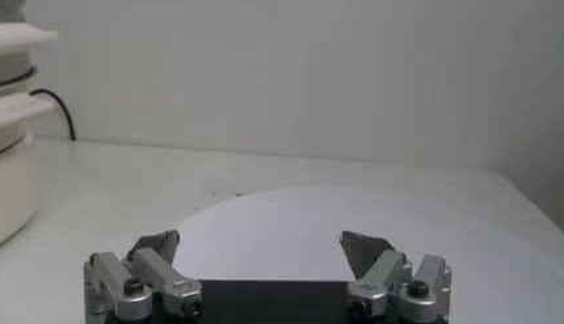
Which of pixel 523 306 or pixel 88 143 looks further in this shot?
pixel 88 143

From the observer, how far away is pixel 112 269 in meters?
0.158

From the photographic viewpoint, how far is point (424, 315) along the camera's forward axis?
0.152 m

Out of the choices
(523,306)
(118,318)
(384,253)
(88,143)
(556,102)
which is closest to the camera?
(118,318)

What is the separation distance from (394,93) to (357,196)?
0.203m

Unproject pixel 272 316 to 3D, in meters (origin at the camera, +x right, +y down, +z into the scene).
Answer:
(-0.004, 0.051, 0.148)

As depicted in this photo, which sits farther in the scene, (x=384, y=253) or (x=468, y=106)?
(x=468, y=106)

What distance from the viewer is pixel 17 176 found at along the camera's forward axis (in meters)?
0.378

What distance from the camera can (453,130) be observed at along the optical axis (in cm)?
62.1

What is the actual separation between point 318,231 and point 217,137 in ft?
0.963

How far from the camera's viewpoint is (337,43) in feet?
1.945

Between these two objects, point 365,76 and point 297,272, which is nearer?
point 297,272

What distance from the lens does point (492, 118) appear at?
61.0 centimetres

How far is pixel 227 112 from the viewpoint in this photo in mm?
643

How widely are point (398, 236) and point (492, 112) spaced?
11.38 inches

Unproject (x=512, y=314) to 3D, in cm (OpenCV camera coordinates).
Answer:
(15.5, 10.3, 31.6)

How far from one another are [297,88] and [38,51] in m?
0.408

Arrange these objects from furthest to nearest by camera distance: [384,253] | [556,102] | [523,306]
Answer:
[556,102], [523,306], [384,253]

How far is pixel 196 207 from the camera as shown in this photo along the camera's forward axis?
473 millimetres

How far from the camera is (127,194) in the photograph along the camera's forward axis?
0.500 metres

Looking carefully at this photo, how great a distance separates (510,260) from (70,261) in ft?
1.197

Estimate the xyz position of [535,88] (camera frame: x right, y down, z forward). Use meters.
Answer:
(0.327, -0.096, 0.591)

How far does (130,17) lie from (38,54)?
0.558 feet
